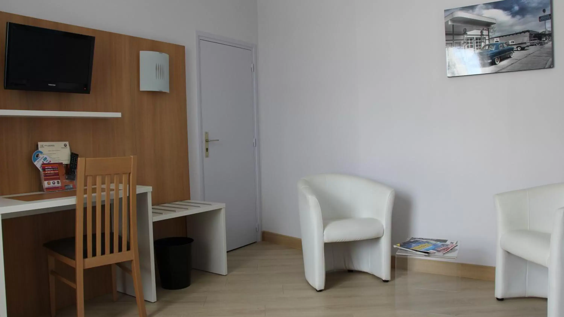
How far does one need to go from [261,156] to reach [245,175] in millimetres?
314

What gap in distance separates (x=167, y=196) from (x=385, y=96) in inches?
79.7

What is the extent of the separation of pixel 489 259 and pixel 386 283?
0.78m

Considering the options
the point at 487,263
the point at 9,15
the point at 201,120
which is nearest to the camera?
the point at 9,15

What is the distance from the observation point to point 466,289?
3.12 meters

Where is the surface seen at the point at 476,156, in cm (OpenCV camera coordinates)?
(146, -1, 333)

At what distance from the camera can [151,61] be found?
342cm

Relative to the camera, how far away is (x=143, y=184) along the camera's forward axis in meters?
3.51

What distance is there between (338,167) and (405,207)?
29.2 inches

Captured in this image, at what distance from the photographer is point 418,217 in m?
3.61

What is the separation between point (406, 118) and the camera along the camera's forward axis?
364cm

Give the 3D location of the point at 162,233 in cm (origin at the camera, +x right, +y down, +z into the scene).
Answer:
(-100, 63, 368)

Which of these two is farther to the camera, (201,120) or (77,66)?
(201,120)

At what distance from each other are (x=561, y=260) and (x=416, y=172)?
4.70ft

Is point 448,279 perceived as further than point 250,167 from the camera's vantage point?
No

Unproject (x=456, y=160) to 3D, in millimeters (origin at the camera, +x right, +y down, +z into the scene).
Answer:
(1350, 15, 3410)

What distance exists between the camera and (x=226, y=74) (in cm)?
429

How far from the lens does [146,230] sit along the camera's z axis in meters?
2.99

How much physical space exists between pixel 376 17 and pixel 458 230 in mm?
1876

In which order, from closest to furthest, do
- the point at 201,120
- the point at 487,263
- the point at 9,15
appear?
the point at 9,15 < the point at 487,263 < the point at 201,120

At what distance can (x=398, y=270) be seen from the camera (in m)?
2.91

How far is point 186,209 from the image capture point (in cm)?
335

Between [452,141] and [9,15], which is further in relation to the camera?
[452,141]
